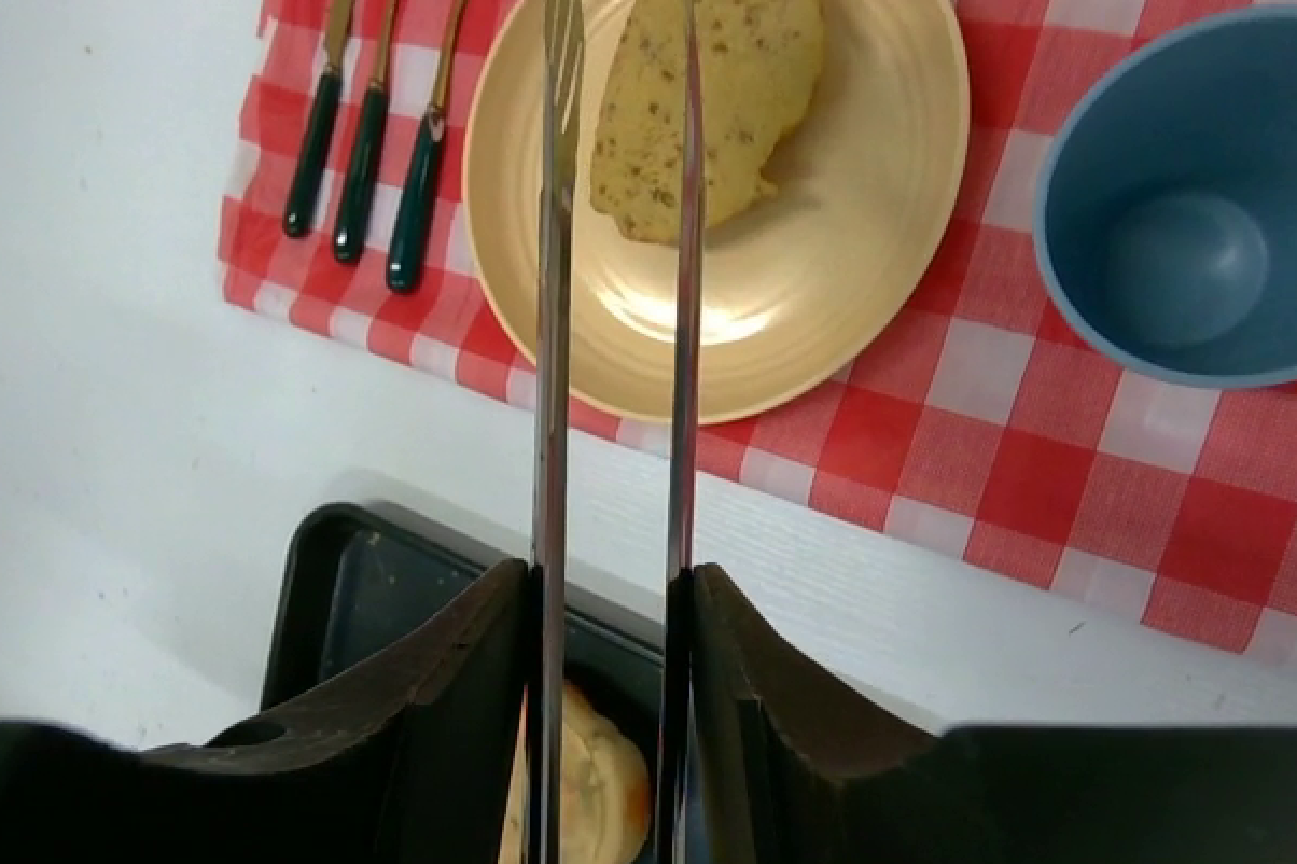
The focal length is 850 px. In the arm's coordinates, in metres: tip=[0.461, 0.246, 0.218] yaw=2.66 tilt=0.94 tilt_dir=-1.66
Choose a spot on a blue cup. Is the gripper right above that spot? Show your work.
Blue cup: at (1183, 199)
Going straight down, the gripper lands at: (854, 514)
Gap right in the picture ~ 0.101 m
Gap up in the picture ~ 0.102 m
Picture right, in the arm's axes = (cos(yaw), sin(yaw)) = (cos(2.66), sin(2.66)) = (-0.886, 0.463)
Picture up, in the arm's axes = (-sin(yaw), cos(yaw)) = (-0.463, -0.886)
Move = gap right * picture right + gap up * picture up = 0.101 * (-0.886, 0.463) + 0.102 * (-0.463, -0.886) = (-0.137, -0.044) m
Target = tip + move = (0.461, 0.246) + (-0.137, -0.044) = (0.324, 0.202) m
Distance to move = sqrt((-0.137)**2 + (-0.044)**2) = 0.144 m
Lined up (within 0.02 m)? 0.144 >= 0.02, so no
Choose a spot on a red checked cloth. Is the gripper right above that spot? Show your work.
Red checked cloth: at (970, 447)
Going straight down, the gripper lands at: (854, 514)
Gap right in the picture ~ 0.039 m
Gap up in the picture ~ 0.025 m
Picture right, in the arm's axes = (cos(yaw), sin(yaw)) = (cos(2.66), sin(2.66)) = (-0.886, 0.463)
Picture up, in the arm's axes = (-sin(yaw), cos(yaw)) = (-0.463, -0.886)
Move = gap right * picture right + gap up * picture up = 0.039 * (-0.886, 0.463) + 0.025 * (-0.463, -0.886) = (-0.046, -0.004) m
Target = tip + move = (0.461, 0.246) + (-0.046, -0.004) = (0.415, 0.242) m
Distance to move = sqrt((-0.046)**2 + (-0.004)**2) = 0.046 m
Lined up (within 0.02 m)? 0.046 >= 0.02, so no
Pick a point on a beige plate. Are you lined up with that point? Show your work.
Beige plate: at (839, 242)
Going straight down, the gripper lands at: (854, 514)
Gap right in the picture ~ -0.006 m
Gap up in the picture ~ 0.098 m
Picture right, in the arm's axes = (cos(yaw), sin(yaw)) = (cos(2.66), sin(2.66)) = (-0.886, 0.463)
Picture up, in the arm's axes = (-sin(yaw), cos(yaw)) = (-0.463, -0.886)
Move = gap right * picture right + gap up * picture up = -0.006 * (-0.886, 0.463) + 0.098 * (-0.463, -0.886) = (-0.040, -0.090) m
Target = tip + move = (0.461, 0.246) + (-0.040, -0.090) = (0.421, 0.156) m
Distance to move = sqrt((-0.040)**2 + (-0.090)**2) = 0.098 m
Lined up (within 0.02 m)? 0.098 >= 0.02, so no
